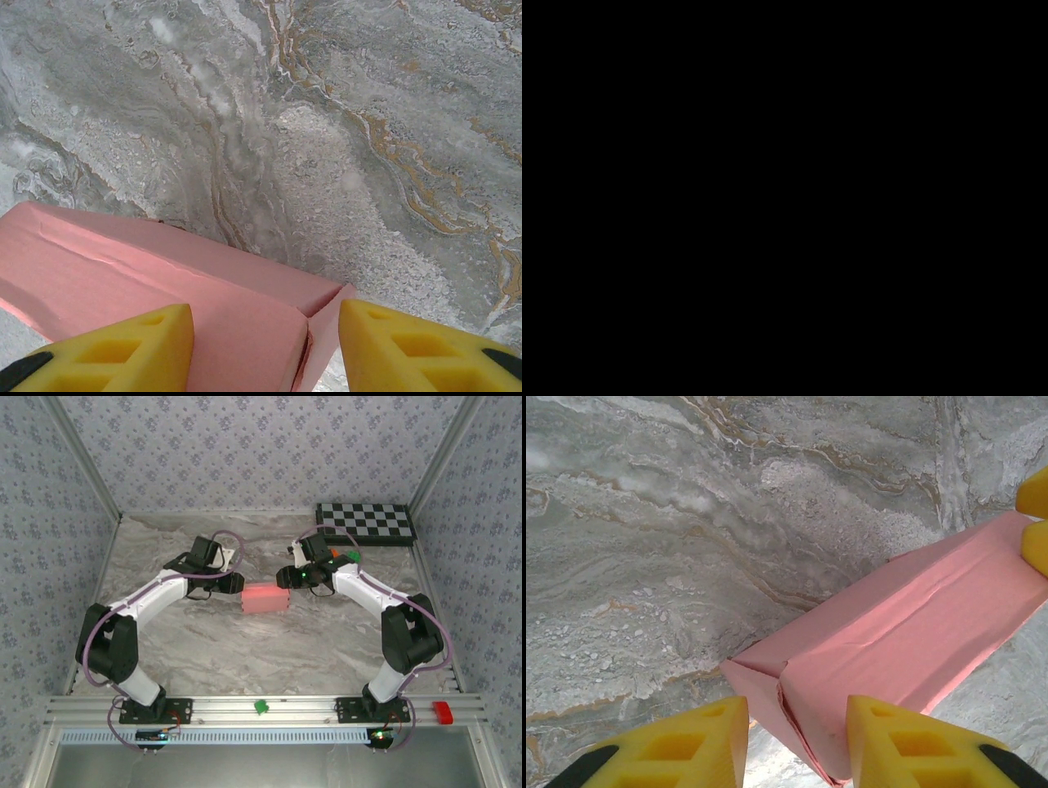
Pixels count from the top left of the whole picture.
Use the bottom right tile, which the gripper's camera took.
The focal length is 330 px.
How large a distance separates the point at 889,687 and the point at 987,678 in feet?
0.79

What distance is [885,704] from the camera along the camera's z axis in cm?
8.1

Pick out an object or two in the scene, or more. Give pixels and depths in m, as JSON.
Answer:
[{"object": "salmon-pink card box", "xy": [912, 633], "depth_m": 0.118}]

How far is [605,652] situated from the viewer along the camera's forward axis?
0.18m

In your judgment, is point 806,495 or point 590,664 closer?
point 590,664

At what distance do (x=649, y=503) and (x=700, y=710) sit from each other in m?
0.15

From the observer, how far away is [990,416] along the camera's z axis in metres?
0.32

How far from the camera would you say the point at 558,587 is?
171mm

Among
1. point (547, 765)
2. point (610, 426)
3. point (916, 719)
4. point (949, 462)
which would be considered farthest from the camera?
point (949, 462)

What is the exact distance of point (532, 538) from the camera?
6.63 inches

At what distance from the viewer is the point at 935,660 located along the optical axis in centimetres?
11.2

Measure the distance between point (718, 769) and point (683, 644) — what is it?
0.455 feet

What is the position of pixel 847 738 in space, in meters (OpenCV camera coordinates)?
(0.017, 0.042, 0.092)

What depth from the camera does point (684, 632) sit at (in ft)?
0.63

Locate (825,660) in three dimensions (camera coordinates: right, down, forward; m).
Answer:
(0.013, 0.023, 0.109)

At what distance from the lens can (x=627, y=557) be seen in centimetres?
18.5

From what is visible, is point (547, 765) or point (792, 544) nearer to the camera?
point (547, 765)

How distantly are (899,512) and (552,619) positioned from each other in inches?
9.77
